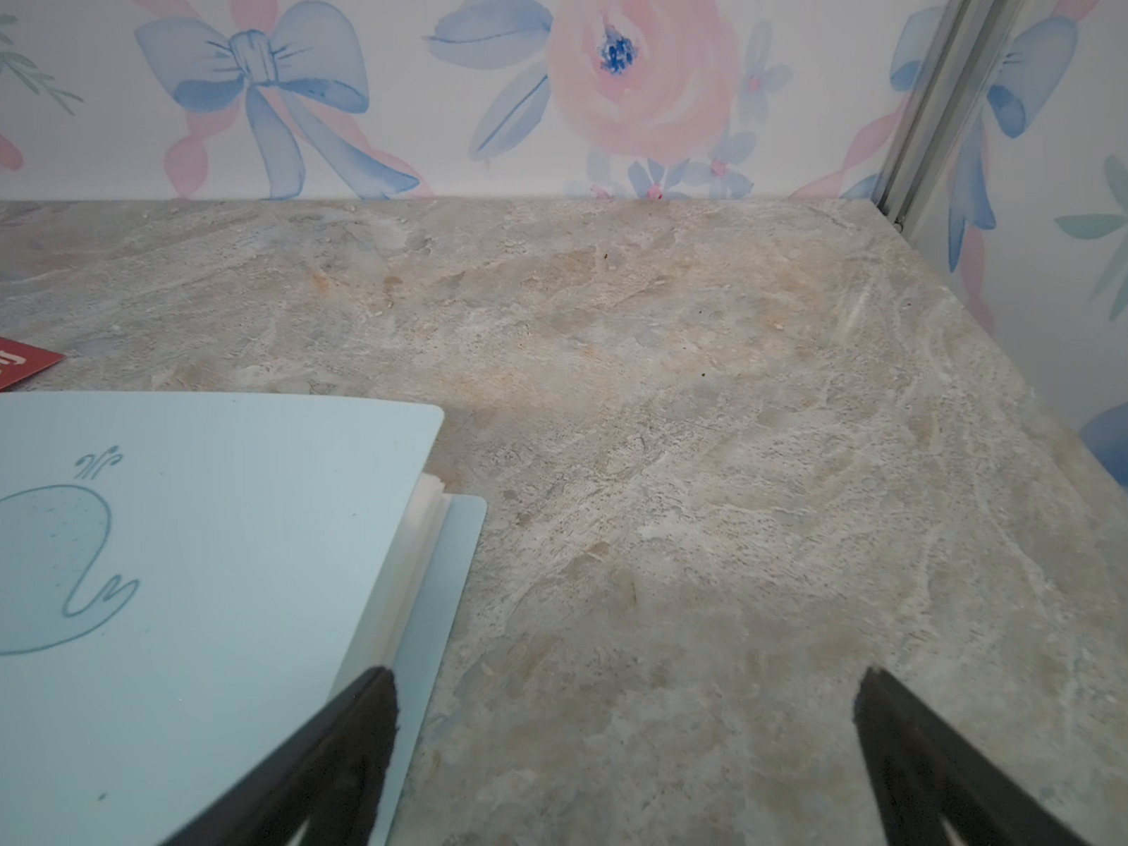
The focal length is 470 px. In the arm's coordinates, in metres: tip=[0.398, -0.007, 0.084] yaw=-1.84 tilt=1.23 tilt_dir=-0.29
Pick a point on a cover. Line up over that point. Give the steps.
Cover: pixel (206, 512)
Where the gripper would land: (626, 768)
Gap right in the image ≈ -0.130 m
Gap up in the image ≈ 0.051 m
Image right, in the arm's axes = (cos(yaw), sin(yaw)) = (cos(-1.84), sin(-1.84)) = (-0.266, -0.964)
Image up, in the arm's axes = (-sin(yaw), cos(yaw)) = (0.964, -0.266)
Move = gap right · image right + gap up · image up = -0.130 · (-0.266, -0.964) + 0.051 · (0.964, -0.266) = (0.084, 0.112) m
Goal = tip + move = (0.398, -0.007) + (0.084, 0.112) = (0.482, 0.105) m
Distance to move = √(0.084² + 0.112²) = 0.140 m
Already lined up (within 0.02 m)? 0.140 ≥ 0.02, so no
